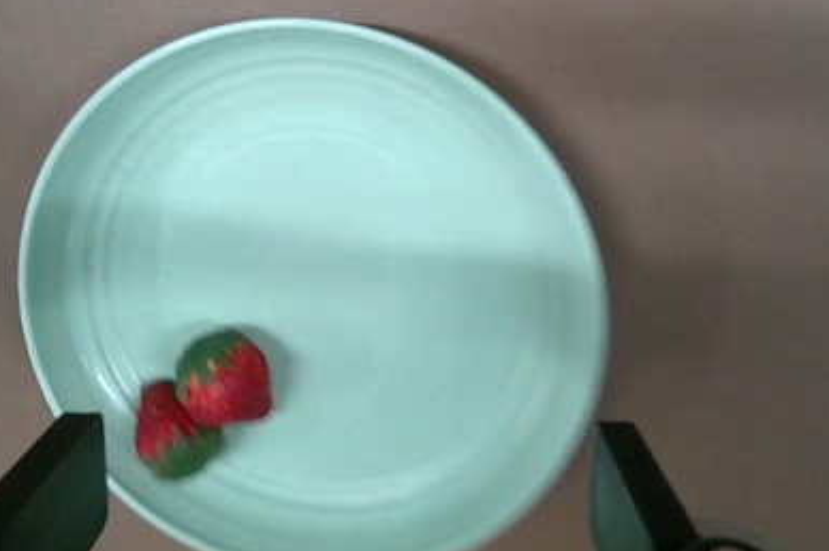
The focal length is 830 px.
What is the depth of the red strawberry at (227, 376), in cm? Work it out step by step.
Physical size: about 3.0 cm
Edges: (180, 385), (269, 369)
Size in the image = sqrt((269 - 180)^2 + (385 - 369)^2) = 90 px
Distance = focal length * physical size / size in the image = 830 * 3.0 / 90 = 27.7 cm
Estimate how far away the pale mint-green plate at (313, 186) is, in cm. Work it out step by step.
Physical size: about 19.9 cm
Edges: (140, 60), (491, 537)
Size in the image = sqrt((491 - 140)^2 + (537 - 60)^2) = 592 px
Distance = focal length * physical size / size in the image = 830 * 19.9 / 592 = 27.9 cm
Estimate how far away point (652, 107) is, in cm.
27.1
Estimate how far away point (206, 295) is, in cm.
30.1
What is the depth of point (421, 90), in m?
0.266
